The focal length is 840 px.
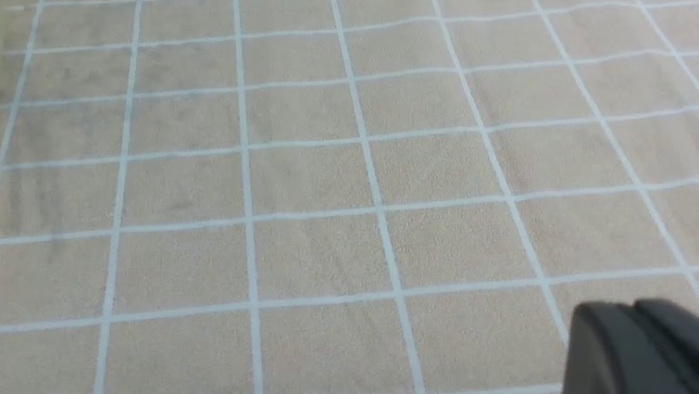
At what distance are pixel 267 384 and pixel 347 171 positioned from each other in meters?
0.098

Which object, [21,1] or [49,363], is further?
[21,1]

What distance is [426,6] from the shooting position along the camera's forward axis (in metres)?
0.407

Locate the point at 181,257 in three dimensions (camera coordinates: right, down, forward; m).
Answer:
(-0.059, 0.021, 0.292)

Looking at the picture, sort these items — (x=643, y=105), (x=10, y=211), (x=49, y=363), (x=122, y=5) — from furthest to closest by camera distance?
1. (x=122, y=5)
2. (x=643, y=105)
3. (x=10, y=211)
4. (x=49, y=363)

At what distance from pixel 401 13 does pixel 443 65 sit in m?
0.044

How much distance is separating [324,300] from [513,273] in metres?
0.065

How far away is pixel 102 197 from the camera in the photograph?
31.2 centimetres

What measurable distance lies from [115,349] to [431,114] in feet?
0.529

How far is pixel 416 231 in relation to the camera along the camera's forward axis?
0.303 metres

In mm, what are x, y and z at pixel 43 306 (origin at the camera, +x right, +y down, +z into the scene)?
(-102, 37, 275)

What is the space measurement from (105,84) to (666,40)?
0.251m

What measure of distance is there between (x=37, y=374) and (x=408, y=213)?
5.47 inches

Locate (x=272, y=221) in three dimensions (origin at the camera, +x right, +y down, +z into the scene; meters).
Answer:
(-0.028, 0.009, 0.305)

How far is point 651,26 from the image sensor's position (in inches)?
15.59

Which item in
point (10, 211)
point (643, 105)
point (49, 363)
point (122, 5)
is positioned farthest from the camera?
point (122, 5)

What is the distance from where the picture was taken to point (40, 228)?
300 millimetres

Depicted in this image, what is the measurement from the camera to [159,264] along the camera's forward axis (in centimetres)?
28.9

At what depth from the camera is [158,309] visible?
275mm

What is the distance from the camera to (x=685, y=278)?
291 millimetres

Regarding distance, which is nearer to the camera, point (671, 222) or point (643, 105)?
point (671, 222)

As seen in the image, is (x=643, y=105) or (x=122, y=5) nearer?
(x=643, y=105)

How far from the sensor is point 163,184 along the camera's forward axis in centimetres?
31.7
